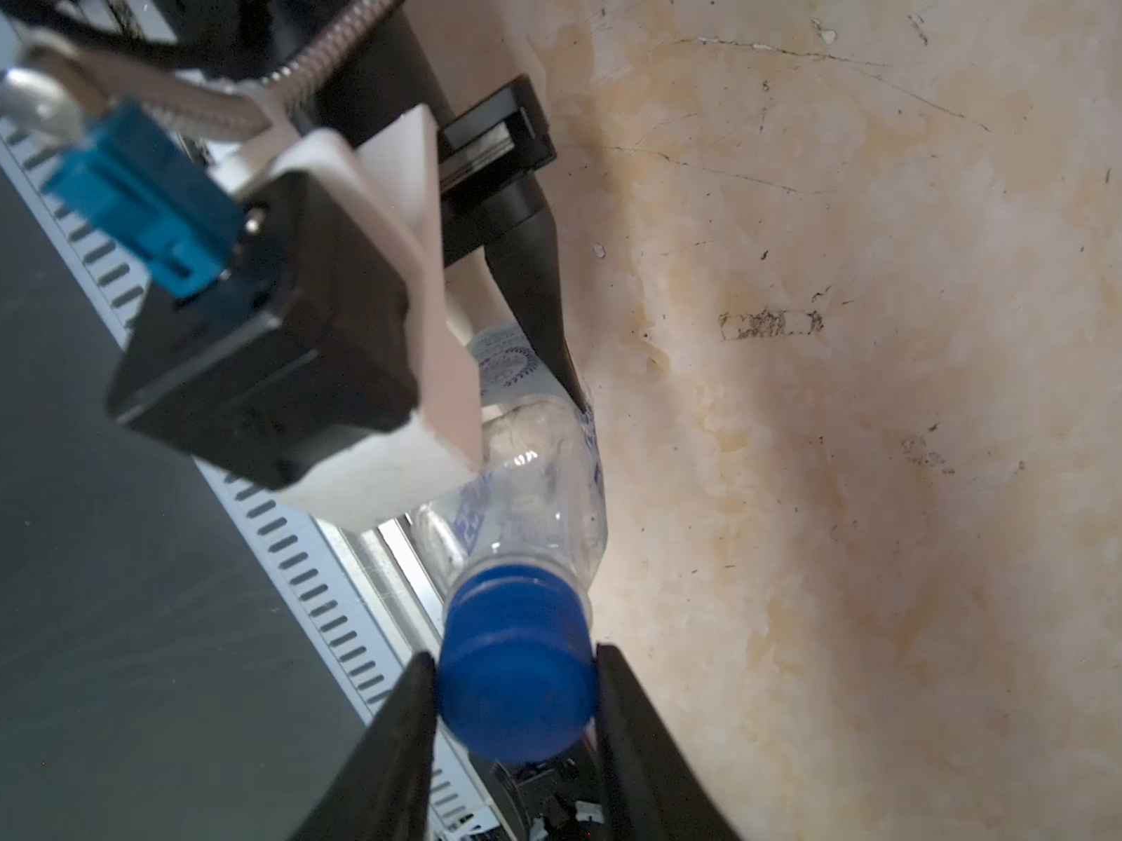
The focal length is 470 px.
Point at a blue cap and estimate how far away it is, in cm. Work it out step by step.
Pixel: (514, 670)
Edges: (439, 663), (593, 663)
Size in the image = 593 − 439 = 154 px
Physical size ≈ 2.8 cm
Depth = focal length × physical size ÷ size in the image = 470 × 2.8 ÷ 154 = 8.5 cm
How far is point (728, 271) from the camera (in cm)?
25.0
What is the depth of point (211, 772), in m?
0.30
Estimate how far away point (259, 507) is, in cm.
26.6
